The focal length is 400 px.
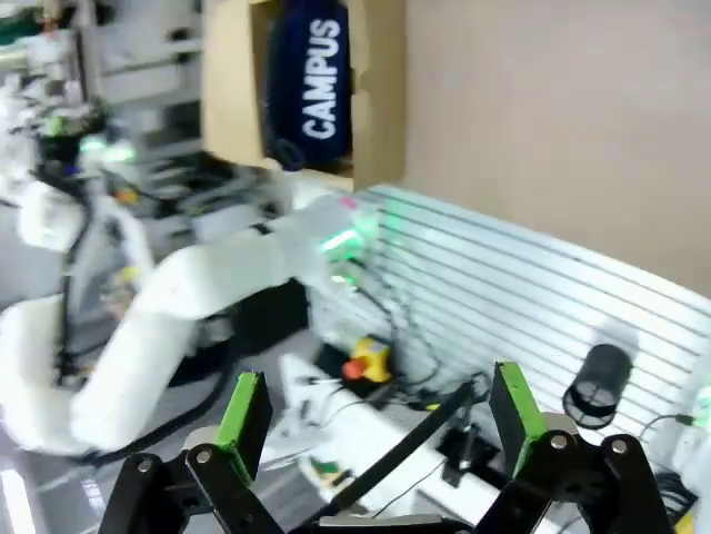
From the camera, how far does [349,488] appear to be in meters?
0.43

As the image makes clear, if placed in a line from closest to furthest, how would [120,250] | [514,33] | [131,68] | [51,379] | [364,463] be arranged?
[514,33] < [51,379] < [364,463] < [131,68] < [120,250]

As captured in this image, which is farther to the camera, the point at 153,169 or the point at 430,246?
the point at 153,169

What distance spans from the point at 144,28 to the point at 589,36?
2891 millimetres

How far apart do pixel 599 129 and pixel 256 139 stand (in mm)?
428

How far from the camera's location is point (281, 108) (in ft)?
1.53

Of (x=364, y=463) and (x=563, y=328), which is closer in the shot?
(x=563, y=328)

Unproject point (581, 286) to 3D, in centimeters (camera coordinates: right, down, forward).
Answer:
(31.7, 1.7, 50.8)

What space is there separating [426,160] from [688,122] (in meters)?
0.29

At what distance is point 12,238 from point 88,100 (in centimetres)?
288.0

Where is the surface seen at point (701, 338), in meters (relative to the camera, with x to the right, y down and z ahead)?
(0.450, 0.084, 0.382)

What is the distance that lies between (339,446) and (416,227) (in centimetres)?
63.0

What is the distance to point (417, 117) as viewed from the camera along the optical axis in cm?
43.6

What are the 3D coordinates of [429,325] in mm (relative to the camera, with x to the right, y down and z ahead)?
(139, 97, 757)

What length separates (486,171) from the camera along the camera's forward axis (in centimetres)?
40.4

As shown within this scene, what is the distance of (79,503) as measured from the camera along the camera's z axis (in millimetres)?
2234

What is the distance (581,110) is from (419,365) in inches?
24.31

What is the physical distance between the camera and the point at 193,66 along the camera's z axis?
213.3 cm

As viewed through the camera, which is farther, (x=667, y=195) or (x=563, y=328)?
(x=563, y=328)

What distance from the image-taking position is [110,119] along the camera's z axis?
1.89 metres

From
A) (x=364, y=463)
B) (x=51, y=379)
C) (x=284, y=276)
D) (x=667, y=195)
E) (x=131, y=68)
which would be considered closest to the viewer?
(x=667, y=195)

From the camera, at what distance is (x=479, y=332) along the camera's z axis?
0.68 m

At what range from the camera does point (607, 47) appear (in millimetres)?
261
